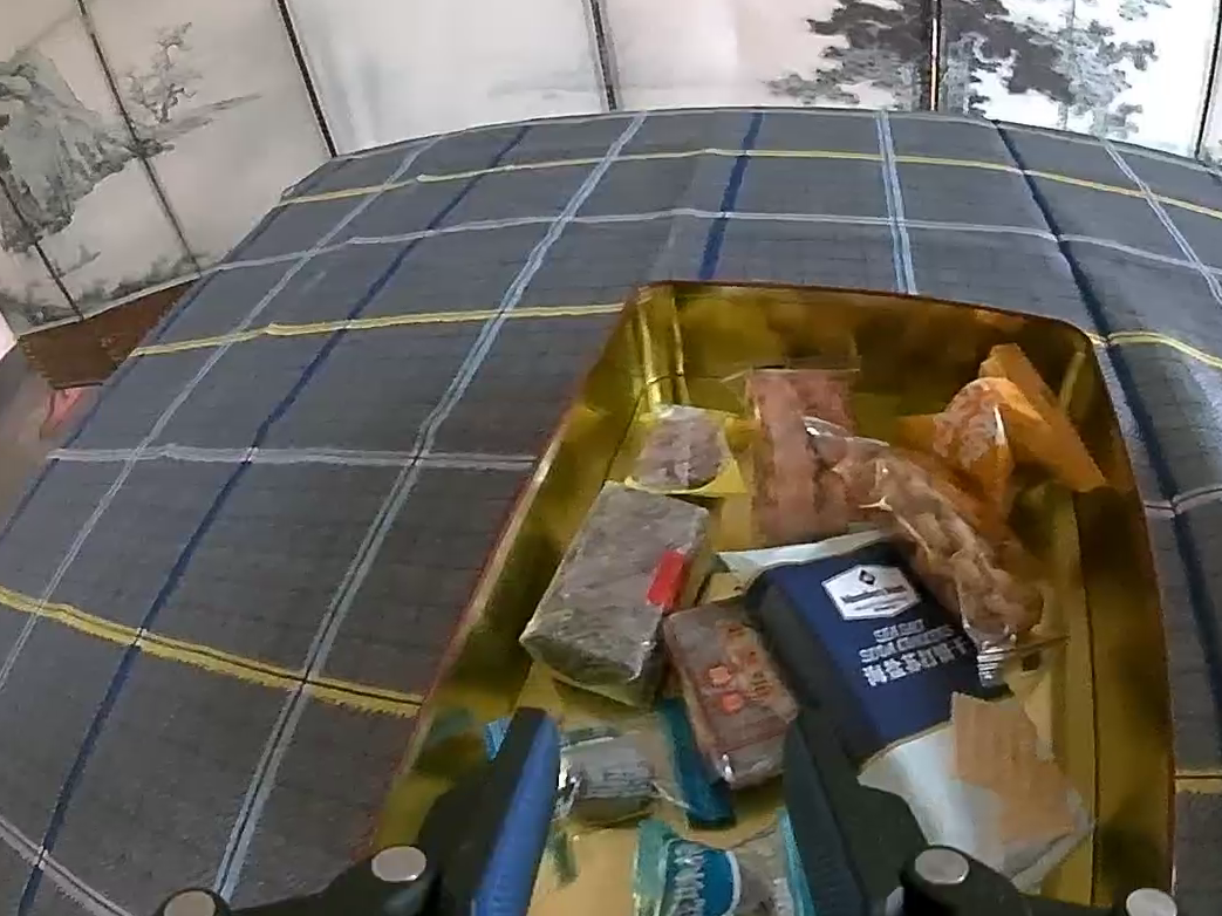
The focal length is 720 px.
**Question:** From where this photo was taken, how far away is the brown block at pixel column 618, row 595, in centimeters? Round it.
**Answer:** Estimated at 20cm.

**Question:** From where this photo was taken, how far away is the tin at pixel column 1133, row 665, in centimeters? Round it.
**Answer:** Estimated at 16cm.

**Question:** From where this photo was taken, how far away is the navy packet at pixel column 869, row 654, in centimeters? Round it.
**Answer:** Estimated at 18cm.

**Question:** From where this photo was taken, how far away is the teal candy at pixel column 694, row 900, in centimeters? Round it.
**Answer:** Estimated at 15cm.

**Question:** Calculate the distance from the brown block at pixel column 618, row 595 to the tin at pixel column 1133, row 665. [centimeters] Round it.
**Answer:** Looks like 15cm.

